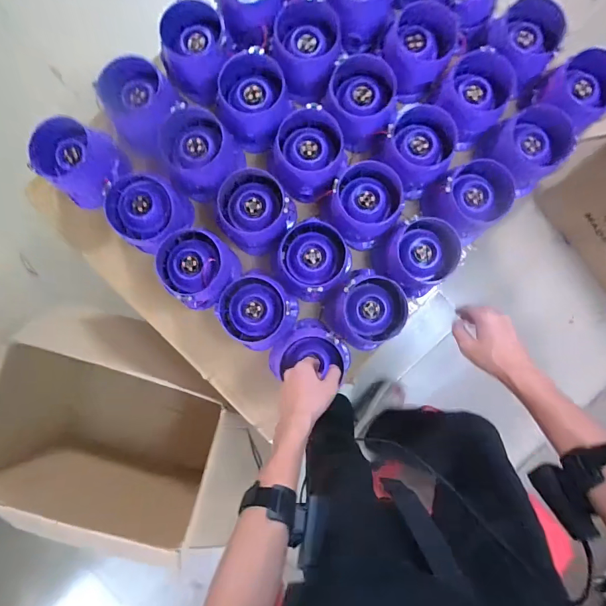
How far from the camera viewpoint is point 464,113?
27.16 inches

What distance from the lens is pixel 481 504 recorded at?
57.4 cm

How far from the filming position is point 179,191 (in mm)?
704

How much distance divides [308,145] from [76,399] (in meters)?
1.025

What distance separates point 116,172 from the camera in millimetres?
700

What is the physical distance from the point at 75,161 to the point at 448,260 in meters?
0.697

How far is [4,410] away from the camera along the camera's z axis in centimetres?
95.2

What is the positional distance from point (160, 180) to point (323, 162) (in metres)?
0.293

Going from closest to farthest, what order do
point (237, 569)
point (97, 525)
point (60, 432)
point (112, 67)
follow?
point (237, 569) → point (112, 67) → point (60, 432) → point (97, 525)

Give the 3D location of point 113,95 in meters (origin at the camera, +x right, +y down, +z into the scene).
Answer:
(-0.338, -0.368, 0.677)

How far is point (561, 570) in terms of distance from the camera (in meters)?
0.833

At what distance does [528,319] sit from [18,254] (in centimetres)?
173.7

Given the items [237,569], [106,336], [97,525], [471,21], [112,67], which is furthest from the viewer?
[97,525]

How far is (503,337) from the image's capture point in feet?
1.590

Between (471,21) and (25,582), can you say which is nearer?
(471,21)

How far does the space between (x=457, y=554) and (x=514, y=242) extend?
108.8 centimetres

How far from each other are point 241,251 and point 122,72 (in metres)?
0.363

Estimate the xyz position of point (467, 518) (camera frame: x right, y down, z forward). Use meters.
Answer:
(0.240, 0.315, 0.557)

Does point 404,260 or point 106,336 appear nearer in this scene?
point 404,260

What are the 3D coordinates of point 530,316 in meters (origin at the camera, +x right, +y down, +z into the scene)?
(0.785, 0.047, 1.316)

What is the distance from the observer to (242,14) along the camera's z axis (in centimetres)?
68.2

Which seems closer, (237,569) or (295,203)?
(237,569)

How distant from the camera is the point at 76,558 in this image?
144.7 cm
